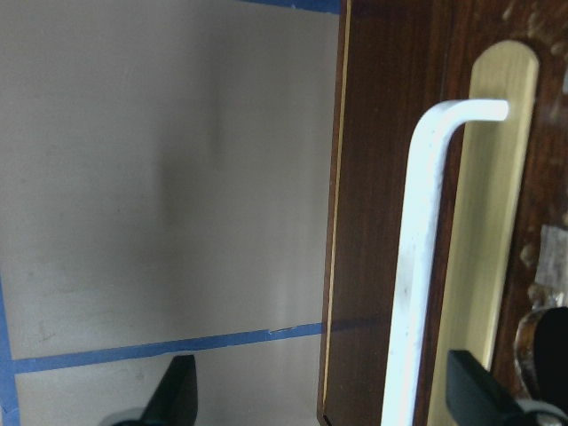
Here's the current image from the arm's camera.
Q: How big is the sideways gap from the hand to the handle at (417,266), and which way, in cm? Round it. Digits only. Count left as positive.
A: -4
